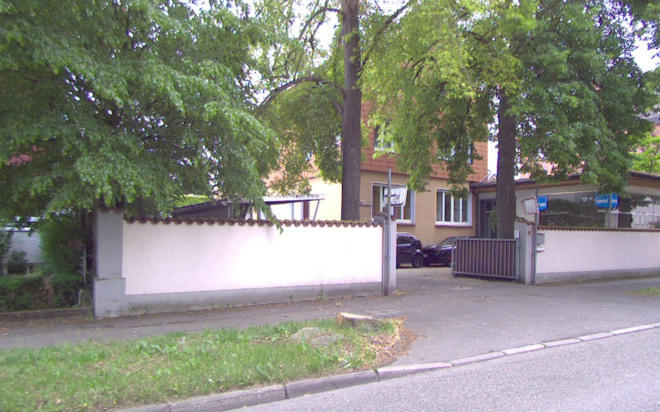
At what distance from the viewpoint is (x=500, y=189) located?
16.3 metres

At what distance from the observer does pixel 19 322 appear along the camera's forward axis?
7603 mm

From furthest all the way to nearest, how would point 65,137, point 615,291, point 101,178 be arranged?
point 615,291 > point 65,137 > point 101,178

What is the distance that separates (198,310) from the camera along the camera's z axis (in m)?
9.05

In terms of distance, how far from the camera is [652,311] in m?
9.96

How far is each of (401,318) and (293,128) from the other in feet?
24.1

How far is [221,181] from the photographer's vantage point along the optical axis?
335 inches

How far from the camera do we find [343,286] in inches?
439

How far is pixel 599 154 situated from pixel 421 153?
6191 mm

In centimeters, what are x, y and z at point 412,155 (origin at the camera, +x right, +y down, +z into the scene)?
(307, -181, 1782)

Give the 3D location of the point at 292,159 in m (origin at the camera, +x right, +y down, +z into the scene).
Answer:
(-1.30, -1.51, 16.01)

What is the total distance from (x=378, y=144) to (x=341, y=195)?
11541 millimetres

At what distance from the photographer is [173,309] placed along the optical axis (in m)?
8.98

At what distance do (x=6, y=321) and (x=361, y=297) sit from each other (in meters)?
6.96

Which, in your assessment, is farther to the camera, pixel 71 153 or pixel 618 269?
pixel 618 269

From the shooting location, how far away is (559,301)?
35.9ft

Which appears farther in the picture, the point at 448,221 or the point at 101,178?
the point at 448,221

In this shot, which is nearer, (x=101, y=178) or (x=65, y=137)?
(x=101, y=178)

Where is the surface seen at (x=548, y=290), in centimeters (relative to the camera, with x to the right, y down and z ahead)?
(586, 220, 1281)

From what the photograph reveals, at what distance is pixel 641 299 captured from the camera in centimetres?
1167

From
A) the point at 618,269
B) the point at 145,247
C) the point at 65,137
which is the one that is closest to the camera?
the point at 65,137

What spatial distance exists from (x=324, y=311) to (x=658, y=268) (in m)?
17.1

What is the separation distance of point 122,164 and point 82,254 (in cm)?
208
